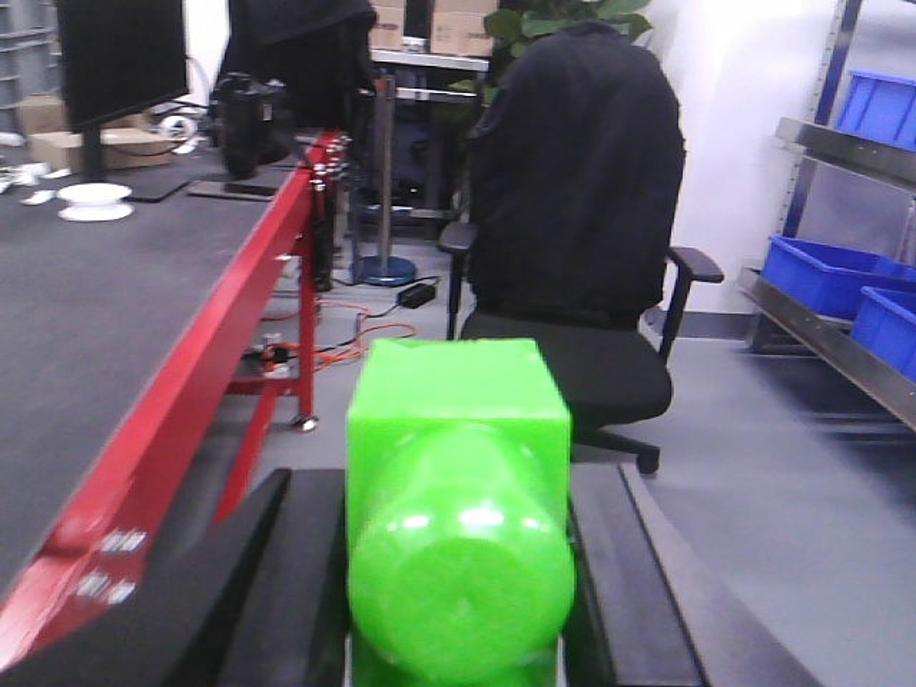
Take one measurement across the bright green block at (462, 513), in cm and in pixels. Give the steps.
Actual size ≈ 3.0 cm
Edges: (345, 513), (568, 513)
Size in pixels = 568 - 345 = 223 px
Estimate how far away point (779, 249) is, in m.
2.354
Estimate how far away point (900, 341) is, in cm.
187.1
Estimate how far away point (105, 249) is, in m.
1.066
